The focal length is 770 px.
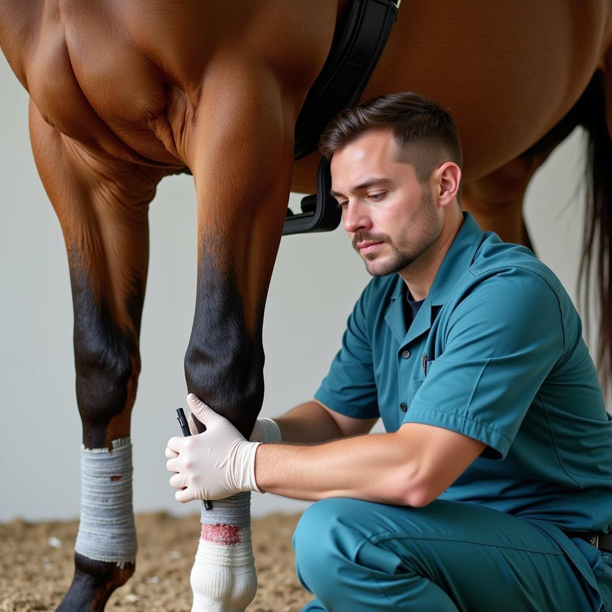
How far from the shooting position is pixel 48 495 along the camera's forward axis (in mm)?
2564

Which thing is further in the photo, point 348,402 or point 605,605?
point 348,402

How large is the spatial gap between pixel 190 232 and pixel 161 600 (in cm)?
130

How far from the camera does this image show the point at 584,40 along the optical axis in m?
1.44

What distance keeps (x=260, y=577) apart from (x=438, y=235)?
3.67ft

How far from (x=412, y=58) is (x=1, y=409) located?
6.30ft

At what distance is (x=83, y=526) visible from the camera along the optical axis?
130cm

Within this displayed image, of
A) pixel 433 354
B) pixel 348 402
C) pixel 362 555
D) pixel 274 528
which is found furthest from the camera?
pixel 274 528

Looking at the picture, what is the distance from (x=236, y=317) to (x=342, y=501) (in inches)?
10.7

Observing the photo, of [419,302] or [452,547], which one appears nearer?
[452,547]

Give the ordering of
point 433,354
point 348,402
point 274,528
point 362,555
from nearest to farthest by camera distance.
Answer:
1. point 362,555
2. point 433,354
3. point 348,402
4. point 274,528

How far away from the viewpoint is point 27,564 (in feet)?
6.63

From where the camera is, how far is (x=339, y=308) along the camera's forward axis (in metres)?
2.63

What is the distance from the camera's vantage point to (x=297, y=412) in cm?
137

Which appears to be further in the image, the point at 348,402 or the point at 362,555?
the point at 348,402

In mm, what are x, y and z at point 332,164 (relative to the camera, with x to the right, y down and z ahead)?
(39, -211, 1137)

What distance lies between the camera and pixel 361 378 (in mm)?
1371

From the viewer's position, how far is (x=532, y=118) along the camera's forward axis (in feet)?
4.68

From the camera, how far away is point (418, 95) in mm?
1107

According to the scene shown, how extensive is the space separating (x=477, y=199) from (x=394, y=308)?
804mm

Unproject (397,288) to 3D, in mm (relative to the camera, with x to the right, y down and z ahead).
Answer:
(151, -28, 1261)

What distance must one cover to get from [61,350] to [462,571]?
6.22 ft

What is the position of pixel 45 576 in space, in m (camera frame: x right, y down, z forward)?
(-0.64, 0.66, 1.87)
